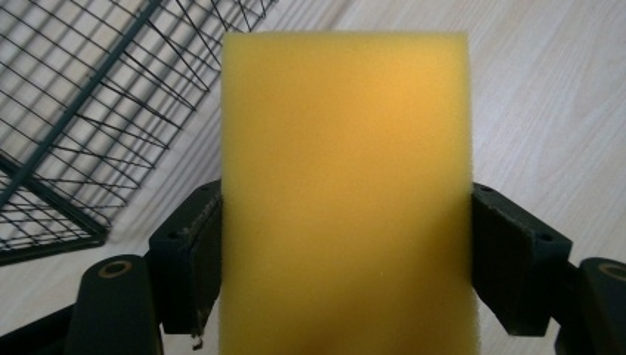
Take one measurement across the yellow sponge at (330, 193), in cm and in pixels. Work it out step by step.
Real span ~ 6.5 cm
Endpoints: (223, 193), (470, 193)
Span in the image = 470 - 223 = 247 px
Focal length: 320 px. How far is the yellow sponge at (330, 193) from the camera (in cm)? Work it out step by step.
Depth = focal length * real span / span in the image = 320 * 6.5 / 247 = 8.4 cm
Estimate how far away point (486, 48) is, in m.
0.18
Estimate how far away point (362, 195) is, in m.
0.08
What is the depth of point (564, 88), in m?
0.18
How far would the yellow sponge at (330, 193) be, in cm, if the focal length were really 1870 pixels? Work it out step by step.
Depth = focal length * real span / span in the image = 1870 * 6.5 / 247 = 49.2 cm
